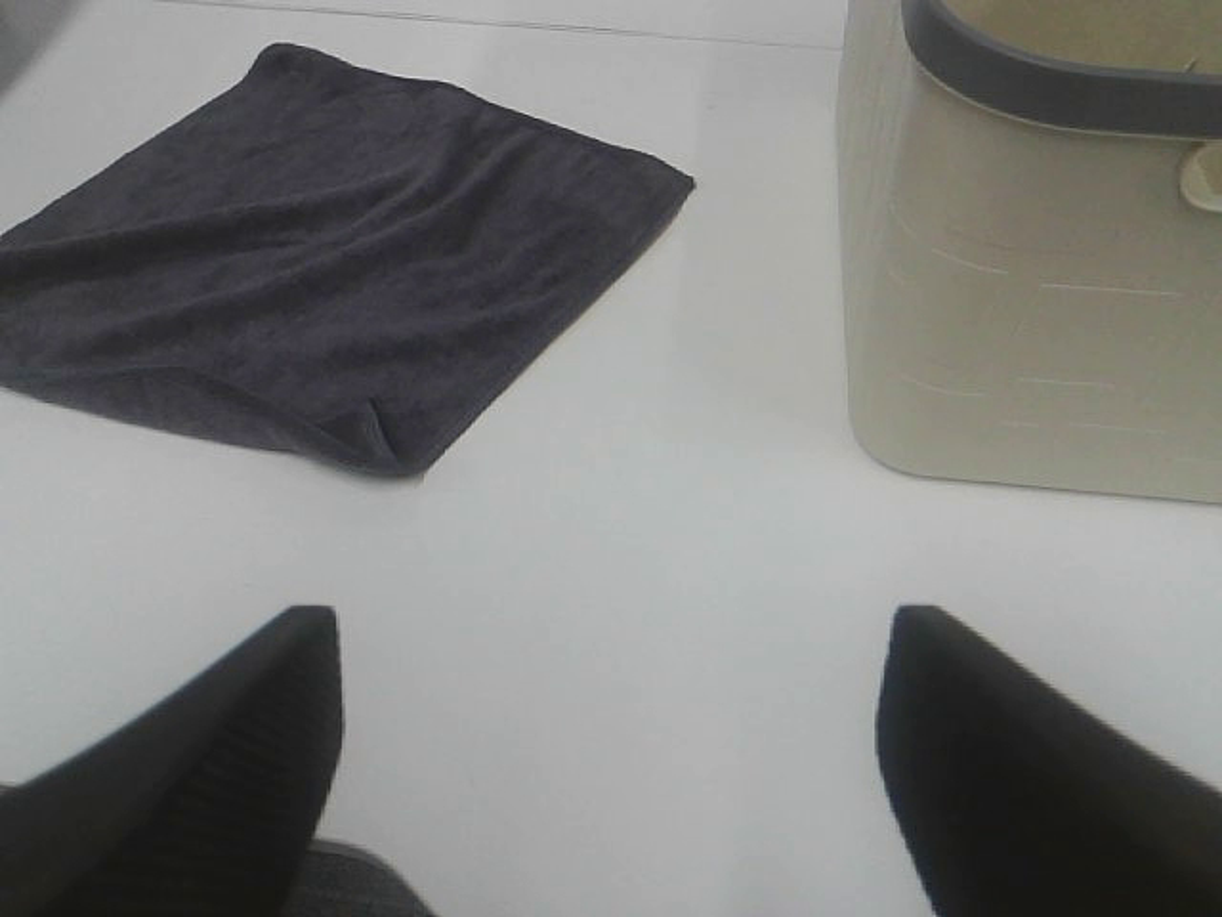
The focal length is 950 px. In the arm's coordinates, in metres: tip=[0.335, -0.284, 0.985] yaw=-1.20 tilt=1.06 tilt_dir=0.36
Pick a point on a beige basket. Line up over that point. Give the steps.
Beige basket: at (1033, 163)
Where the gripper would land: below the picture
Offset right in the picture ≈ 0.133 m
Offset up in the picture ≈ 0.193 m
Picture right, in the arm's axes = (cos(yaw), sin(yaw)) = (cos(-1.20), sin(-1.20)) = (0.362, -0.932)
Picture up, in the arm's axes = (-sin(yaw), cos(yaw)) = (0.932, 0.362)
Move = offset right × picture right + offset up × picture up = 0.133 × (0.362, -0.932) + 0.193 × (0.932, 0.362) = (0.228, -0.054) m
Goal = tip + move = (0.335, -0.284) + (0.228, -0.054) = (0.563, -0.338) m
Distance to move = √(0.228² + (-0.054)²) = 0.234 m
Lined up to begin with (within 0.02 m)? 0.234 ≥ 0.02, so no
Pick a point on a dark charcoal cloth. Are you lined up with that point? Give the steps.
Dark charcoal cloth: at (325, 266)
Where the gripper would land: below the picture
Offset right in the picture ≈ -0.141 m
Offset up in the picture ≈ 0.344 m
Picture right, in the arm's axes = (cos(yaw), sin(yaw)) = (cos(-1.20), sin(-1.20)) = (0.362, -0.932)
Picture up, in the arm's axes = (-sin(yaw), cos(yaw)) = (0.932, 0.362)
Move = offset right × picture right + offset up × picture up = -0.141 × (0.362, -0.932) + 0.344 × (0.932, 0.362) = (0.270, 0.256) m
Goal = tip + move = (0.335, -0.284) + (0.270, 0.256) = (0.605, -0.028) m
Distance to move = √(0.270² + 0.256²) = 0.372 m
Lined up (within 0.02 m)? 0.372 ≥ 0.02, so no
